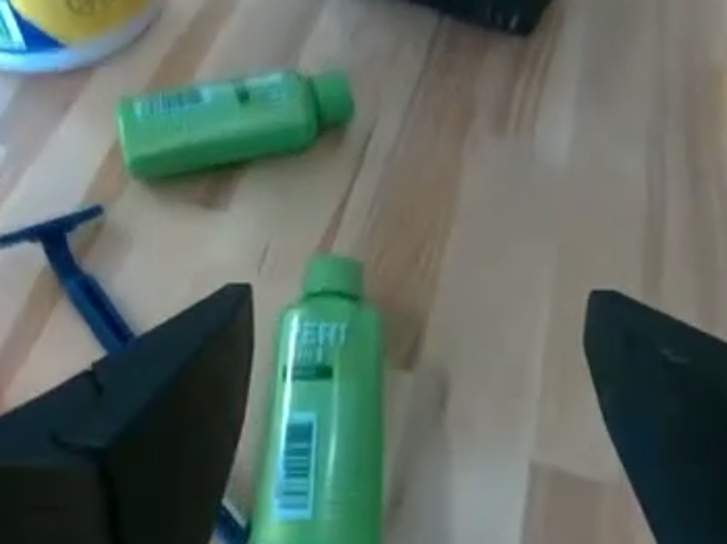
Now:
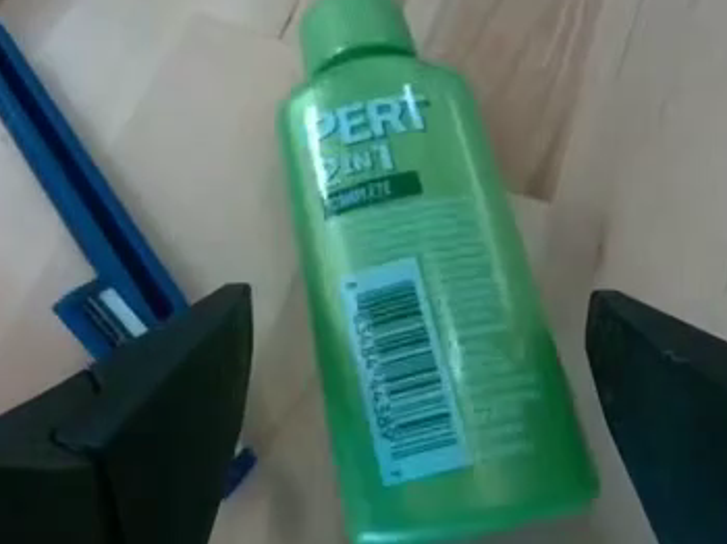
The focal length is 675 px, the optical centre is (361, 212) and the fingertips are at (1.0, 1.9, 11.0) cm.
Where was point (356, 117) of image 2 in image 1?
[311, 330]
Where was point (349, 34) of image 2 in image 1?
[326, 281]
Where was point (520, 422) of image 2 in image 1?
[342, 505]
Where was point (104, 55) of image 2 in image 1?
[152, 288]
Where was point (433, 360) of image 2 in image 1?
[309, 464]
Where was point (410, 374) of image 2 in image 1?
[297, 468]
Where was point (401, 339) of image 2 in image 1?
[299, 450]
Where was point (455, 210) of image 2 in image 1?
[343, 390]
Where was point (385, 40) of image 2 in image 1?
[343, 289]
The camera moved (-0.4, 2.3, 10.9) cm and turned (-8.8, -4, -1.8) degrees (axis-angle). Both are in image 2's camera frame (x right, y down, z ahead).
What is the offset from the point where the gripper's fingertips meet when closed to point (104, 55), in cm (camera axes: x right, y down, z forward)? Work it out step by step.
Match in image 1: (152, 288)
Lens distortion: small
With the camera's turn undone = (152, 288) rotated by (8.8, 4, 1.8) degrees = (203, 178)
Shift in y = 178 - 55 = 123 px
Pixels from centre = 178 - 212 = -34 px
Depth = (focal length * move down - pixels from centre * move ahead) / shift = (675 * 2.3 - (-34) * 10.9) / 123 = (1552.5 - (-370.6)) / 123 = 1923.1 / 123 = 15.6 cm
Right of the camera = (x - centre x) * depth / focal length = (104 - 361) * 15.6 / 675 = -5.9 cm
Down from the camera = (y - centre y) * depth / focal length = (55 - 212) * 15.6 / 675 = -3.6 cm
From the fingertips = (right, down, depth) - fingertips = (-5.9, -3.6, 15.6) - (1.0, 1.9, 11.0) = (-6.9, -5.5, 4.6) cm
Between the fingers? no
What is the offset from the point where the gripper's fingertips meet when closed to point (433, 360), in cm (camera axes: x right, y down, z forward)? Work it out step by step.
Match in image 1: (309, 464)
Lens distortion: too large to triangulate
Depth ~ 9.7 cm
Right of the camera = (x - centre x) * depth / focal length = (433 - 361) * 9.7 / 675 = 1.0 cm
Down from the camera = (y - centre y) * depth / focal length = (360 - 212) * 9.7 / 675 = 2.1 cm
From the fingertips = (right, down, depth) - fingertips = (1.0, 2.1, 9.7) - (1.0, 1.9, 11.0) = (0.0, 0.2, -1.3) cm
Between the fingers? yes
